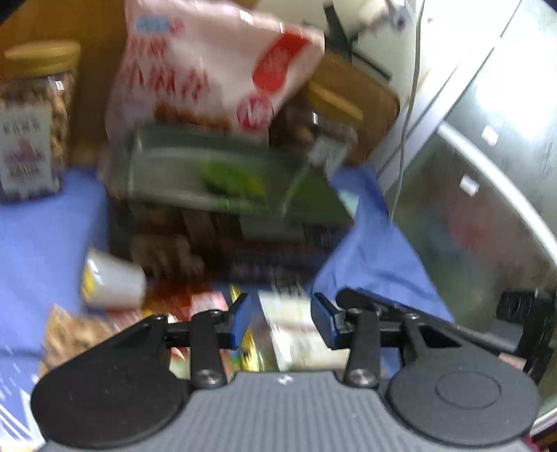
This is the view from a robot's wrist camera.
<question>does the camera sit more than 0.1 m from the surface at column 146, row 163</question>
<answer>yes</answer>
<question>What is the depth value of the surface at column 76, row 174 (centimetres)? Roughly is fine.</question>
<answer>around 23 cm</answer>
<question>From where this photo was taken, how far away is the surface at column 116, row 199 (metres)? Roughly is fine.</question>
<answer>around 0.13 m</answer>
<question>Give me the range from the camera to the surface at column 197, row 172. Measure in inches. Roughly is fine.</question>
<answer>around 7 in</answer>
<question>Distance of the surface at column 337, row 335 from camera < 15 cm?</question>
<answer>yes</answer>
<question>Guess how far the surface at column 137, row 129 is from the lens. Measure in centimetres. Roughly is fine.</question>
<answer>around 19 cm</answer>
